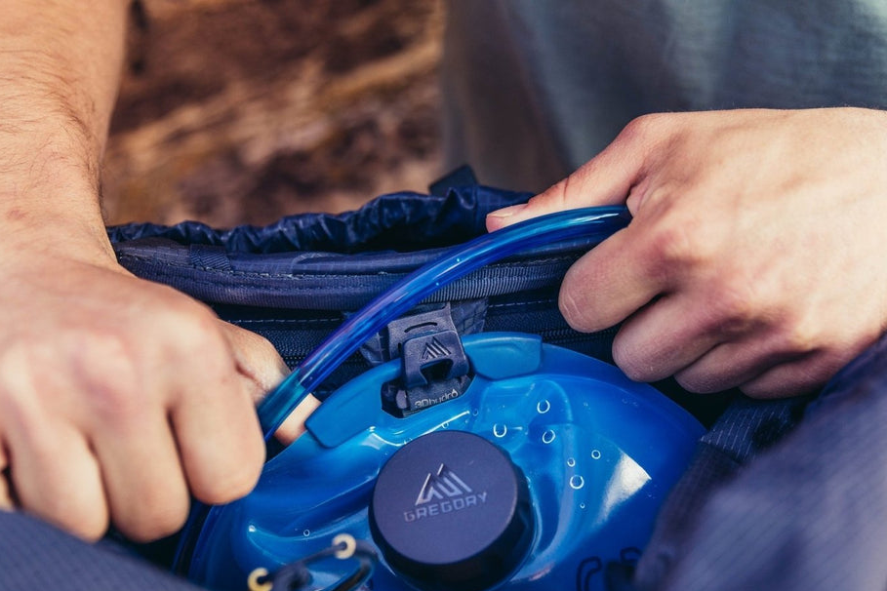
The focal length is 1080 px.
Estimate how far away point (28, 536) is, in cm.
34.4
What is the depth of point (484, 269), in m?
0.448
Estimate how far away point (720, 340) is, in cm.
44.4
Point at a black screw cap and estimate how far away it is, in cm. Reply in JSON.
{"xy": [451, 513], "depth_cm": 39.7}
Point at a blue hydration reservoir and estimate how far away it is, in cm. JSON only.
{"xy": [458, 469], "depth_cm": 40.6}
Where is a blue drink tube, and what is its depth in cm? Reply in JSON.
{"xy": [428, 285], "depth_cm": 42.9}
